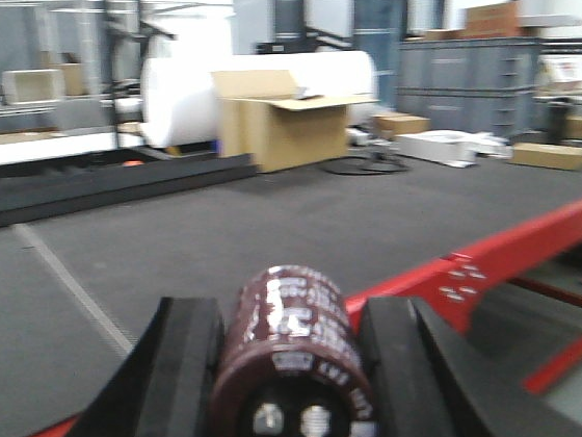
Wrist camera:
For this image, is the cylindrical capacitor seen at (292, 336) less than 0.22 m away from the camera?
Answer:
yes
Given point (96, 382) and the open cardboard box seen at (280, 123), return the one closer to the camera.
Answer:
point (96, 382)
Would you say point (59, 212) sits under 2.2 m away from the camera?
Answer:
yes
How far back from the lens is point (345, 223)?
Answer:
1.25 m
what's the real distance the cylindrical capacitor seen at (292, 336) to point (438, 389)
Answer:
0.03 m
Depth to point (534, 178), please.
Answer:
1.66 m
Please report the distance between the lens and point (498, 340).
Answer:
2.76 m
